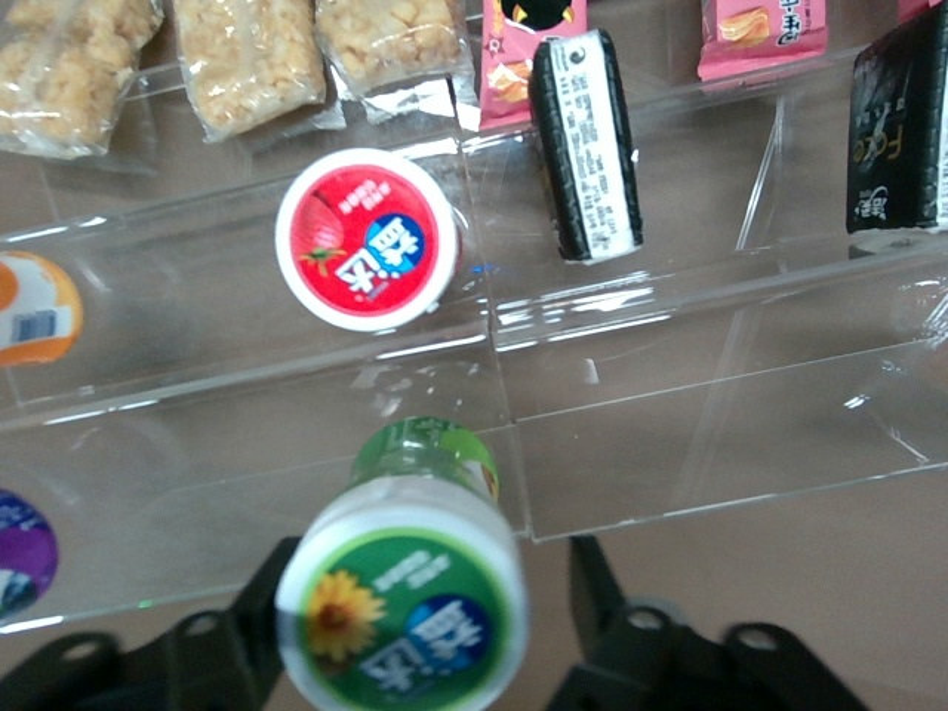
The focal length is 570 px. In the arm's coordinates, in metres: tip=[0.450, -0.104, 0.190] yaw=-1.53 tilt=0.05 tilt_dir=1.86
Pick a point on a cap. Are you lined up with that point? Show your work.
Cap: pixel (430, 585)
Where the gripper would land: (444, 552)
Gap right in the picture ≈ 0.000 m
Gap up in the picture ≈ 0.009 m, ignoring height (the point only appears below the landing spot because of the viewpoint)
Picture right, in the arm's axes = (cos(yaw), sin(yaw)) = (cos(-1.53), sin(-1.53)) = (0.041, -0.999)
Picture up, in the arm's axes = (-sin(yaw), cos(yaw)) = (0.999, 0.041)
Move = gap right · picture right + gap up · picture up = 0.000 · (0.041, -0.999) + 0.009 · (0.999, 0.041) = (0.009, 0.000) m
Target = tip + move = (0.450, -0.104) + (0.009, 0.000) = (0.459, -0.104) m
Length of the move = √(0.009² + 0.000²) = 0.009 m
Lined up (within 0.02 m)? 0.009 < 0.02, so yes
